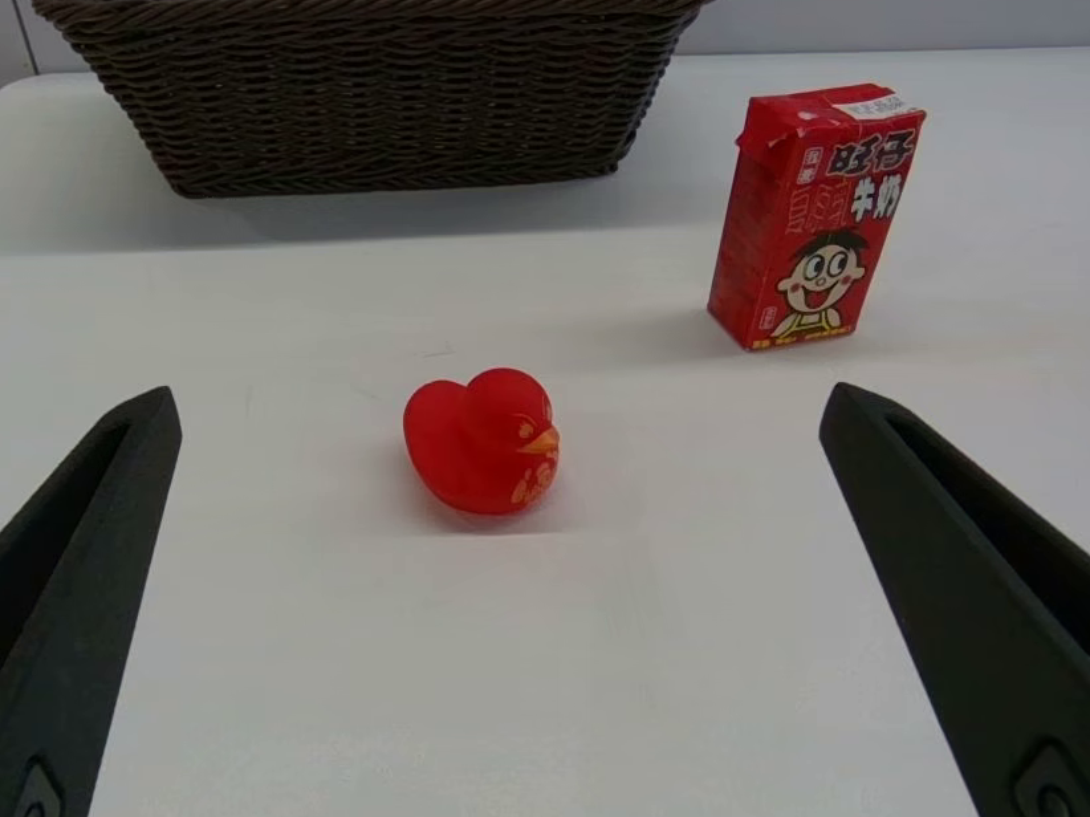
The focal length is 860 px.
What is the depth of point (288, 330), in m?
0.339
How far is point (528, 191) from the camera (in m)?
0.428
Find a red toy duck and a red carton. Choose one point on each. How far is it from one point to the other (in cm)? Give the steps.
Red toy duck: at (479, 427), depth ≈ 24.3 cm
Red carton: at (826, 142), depth ≈ 27.1 cm
Offset across the image ≈ 14.4 cm
Depth offset = 27.1 - 24.3 = 2.8 cm
Straight-line distance = √(offset across the image² + depth offset²) = √(14.4² + 2.8²) = 14.7 cm
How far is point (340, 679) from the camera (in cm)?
21.9
